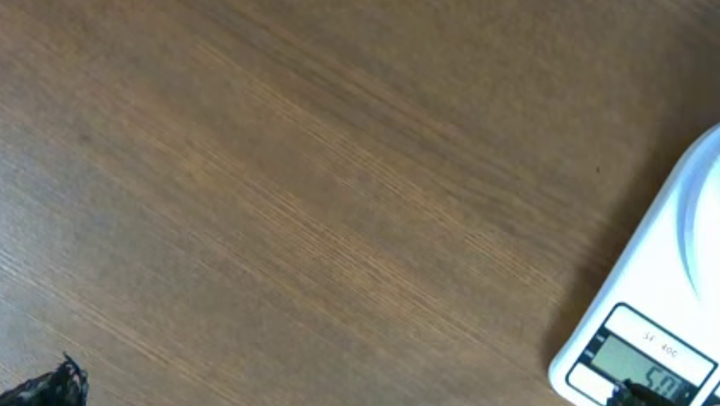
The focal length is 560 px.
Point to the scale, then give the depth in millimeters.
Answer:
[664,274], 308 millimeters

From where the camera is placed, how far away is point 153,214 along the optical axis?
314mm

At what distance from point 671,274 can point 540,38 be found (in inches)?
6.09

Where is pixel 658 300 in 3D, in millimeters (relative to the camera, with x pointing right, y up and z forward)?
(165, -54, 307)

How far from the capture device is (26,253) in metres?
0.307

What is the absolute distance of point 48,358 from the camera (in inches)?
11.99

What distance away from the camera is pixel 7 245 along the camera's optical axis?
307mm

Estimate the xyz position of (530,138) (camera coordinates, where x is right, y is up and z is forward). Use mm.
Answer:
(101, 38, 332)

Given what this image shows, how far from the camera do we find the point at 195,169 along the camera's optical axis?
31.7 centimetres

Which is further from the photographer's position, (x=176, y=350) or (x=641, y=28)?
(x=641, y=28)

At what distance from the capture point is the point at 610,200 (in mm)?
333

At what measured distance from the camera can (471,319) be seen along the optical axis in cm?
32.3

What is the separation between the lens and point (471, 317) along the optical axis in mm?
323

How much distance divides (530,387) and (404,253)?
0.351ft

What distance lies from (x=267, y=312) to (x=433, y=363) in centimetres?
10.0

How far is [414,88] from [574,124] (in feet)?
0.323

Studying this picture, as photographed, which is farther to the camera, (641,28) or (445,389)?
(641,28)
